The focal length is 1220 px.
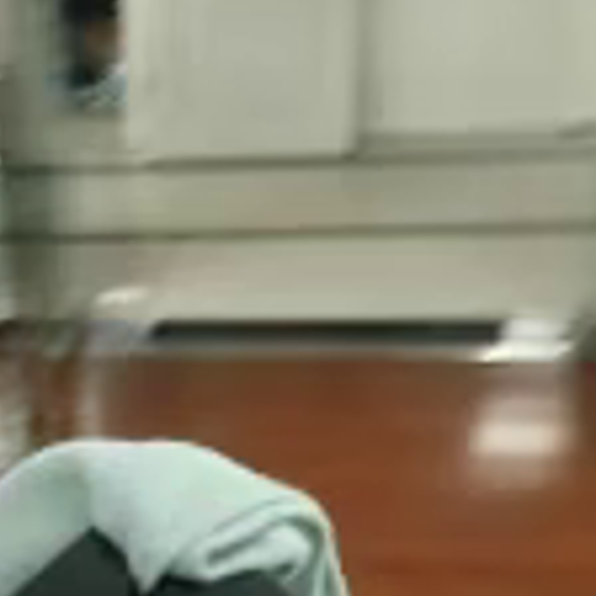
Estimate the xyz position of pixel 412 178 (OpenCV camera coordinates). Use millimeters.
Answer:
(108, -115, 1200)

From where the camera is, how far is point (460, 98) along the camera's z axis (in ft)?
3.75

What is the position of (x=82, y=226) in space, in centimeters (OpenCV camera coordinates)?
(-21.9, -7.4, 123.0)

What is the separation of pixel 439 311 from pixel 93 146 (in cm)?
38.5

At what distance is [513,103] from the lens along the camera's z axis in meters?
1.14

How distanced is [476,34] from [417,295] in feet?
0.91

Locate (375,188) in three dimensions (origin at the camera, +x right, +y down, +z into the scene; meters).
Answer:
(0.074, -0.106, 1.208)

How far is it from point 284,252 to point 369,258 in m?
0.09

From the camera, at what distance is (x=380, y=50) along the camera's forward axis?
1121 millimetres

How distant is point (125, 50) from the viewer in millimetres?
1120

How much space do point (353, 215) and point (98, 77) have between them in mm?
286

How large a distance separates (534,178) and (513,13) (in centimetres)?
16.7

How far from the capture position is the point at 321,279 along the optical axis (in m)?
1.26

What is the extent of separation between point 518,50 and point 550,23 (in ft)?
0.11

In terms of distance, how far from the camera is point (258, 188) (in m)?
1.21

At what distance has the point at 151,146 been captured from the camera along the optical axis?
1173 mm

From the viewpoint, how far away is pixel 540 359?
128.1 centimetres

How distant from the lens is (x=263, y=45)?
3.673 ft
